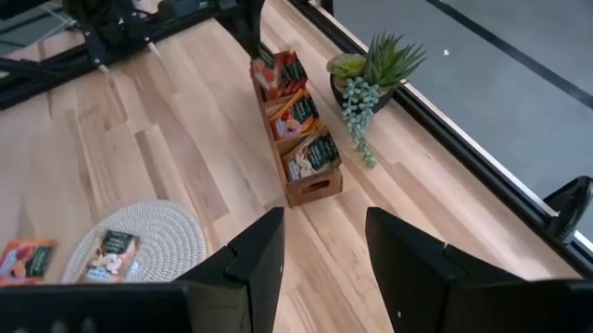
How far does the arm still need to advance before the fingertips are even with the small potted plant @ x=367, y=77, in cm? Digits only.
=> 33.6
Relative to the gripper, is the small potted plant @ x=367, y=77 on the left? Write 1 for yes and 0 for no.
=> 0
